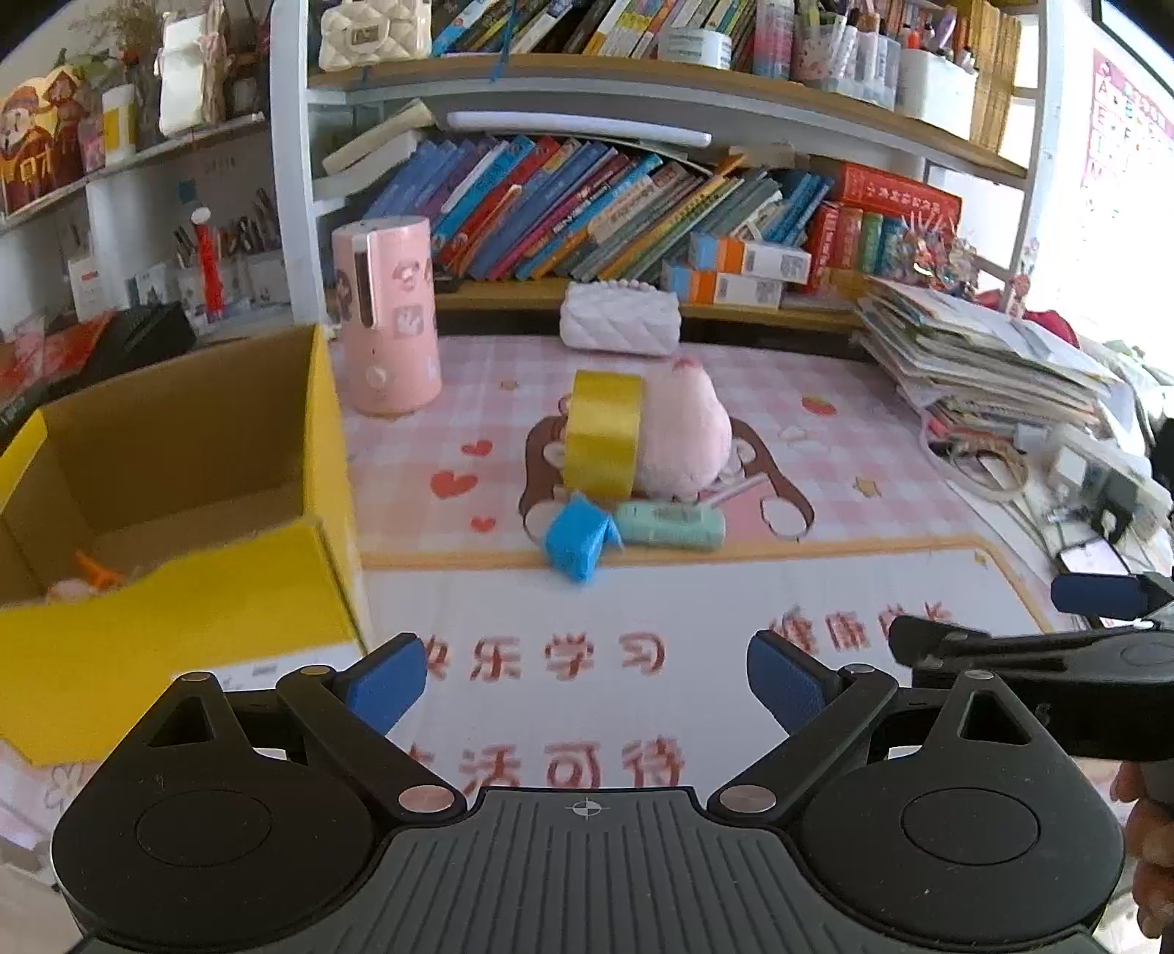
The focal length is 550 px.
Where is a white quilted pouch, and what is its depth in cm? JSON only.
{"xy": [621, 320], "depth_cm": 53.0}
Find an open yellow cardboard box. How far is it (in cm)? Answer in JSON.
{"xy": [177, 514], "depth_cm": 32.9}
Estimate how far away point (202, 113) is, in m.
0.366
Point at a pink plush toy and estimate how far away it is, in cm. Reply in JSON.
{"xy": [683, 434], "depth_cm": 33.3}
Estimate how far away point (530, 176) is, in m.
0.571
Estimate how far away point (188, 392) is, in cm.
29.1
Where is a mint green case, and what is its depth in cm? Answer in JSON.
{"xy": [670, 525], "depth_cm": 32.7}
